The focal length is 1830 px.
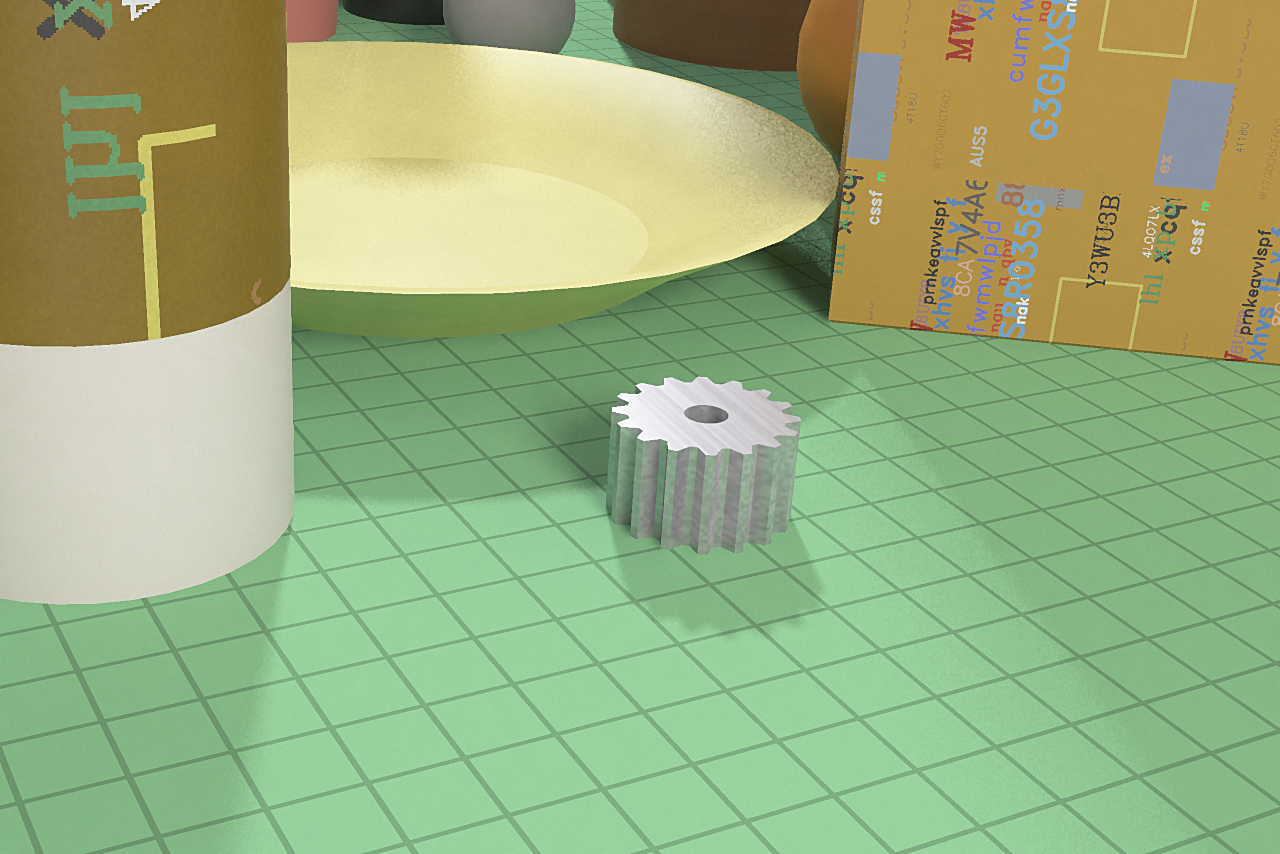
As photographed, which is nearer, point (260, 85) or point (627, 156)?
point (260, 85)

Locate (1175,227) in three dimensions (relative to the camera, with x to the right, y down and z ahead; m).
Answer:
(0.107, -0.040, 0.366)

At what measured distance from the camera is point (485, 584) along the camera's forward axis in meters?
0.275

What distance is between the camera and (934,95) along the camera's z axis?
361 mm

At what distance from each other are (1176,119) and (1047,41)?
30mm

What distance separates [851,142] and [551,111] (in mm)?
124

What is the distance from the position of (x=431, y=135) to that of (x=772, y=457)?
209 millimetres

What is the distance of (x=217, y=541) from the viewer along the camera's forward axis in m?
0.270

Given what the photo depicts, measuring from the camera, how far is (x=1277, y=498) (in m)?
0.320

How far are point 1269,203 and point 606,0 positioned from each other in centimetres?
34.9

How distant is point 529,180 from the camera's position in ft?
1.466

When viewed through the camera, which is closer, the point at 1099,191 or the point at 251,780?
the point at 251,780

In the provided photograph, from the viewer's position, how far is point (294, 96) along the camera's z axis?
464mm

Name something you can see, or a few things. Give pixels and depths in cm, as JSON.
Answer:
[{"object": "plate", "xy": [520, 185], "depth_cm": 44.3}]

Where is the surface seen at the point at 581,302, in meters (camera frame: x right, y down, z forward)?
(-0.011, -0.024, 0.352)

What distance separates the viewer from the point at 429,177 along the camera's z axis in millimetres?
444

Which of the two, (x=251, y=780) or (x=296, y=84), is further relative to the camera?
(x=296, y=84)

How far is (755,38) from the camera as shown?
576 mm
